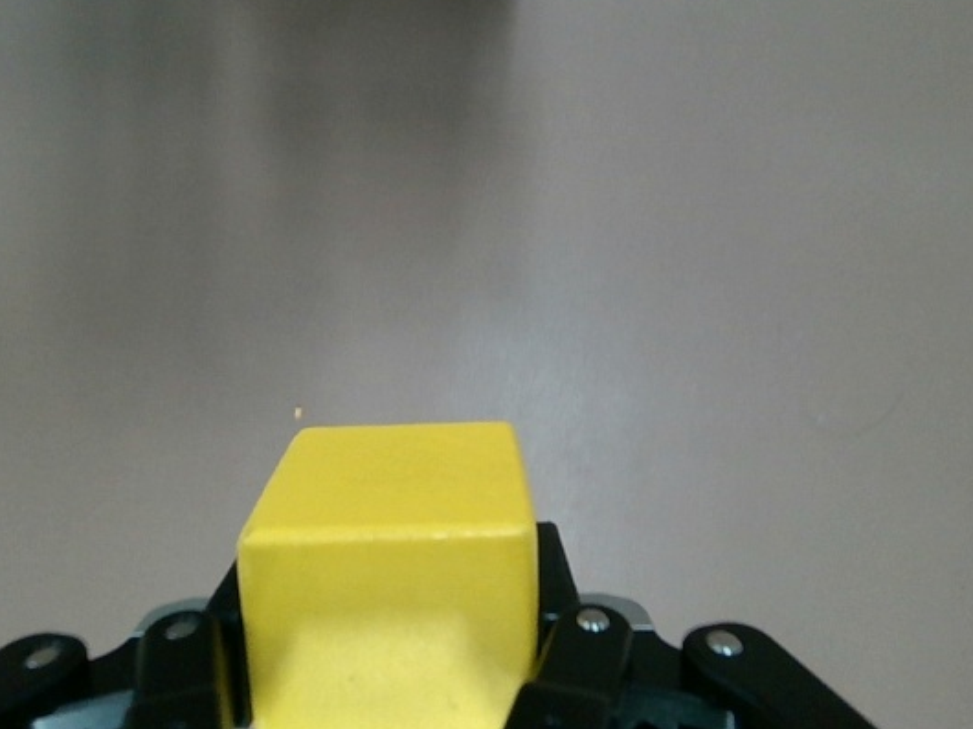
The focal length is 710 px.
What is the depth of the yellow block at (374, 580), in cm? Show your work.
Physical size ≈ 5.0 cm
Endpoints: (239, 580), (536, 580)
Apparent size = 536 - 239 = 297 px
Distance = focal length * physical size / apparent size = 710 * 5.0 / 297 = 12.0 cm
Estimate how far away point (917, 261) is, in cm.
38.7
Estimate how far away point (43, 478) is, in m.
0.418
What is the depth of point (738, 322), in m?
0.393
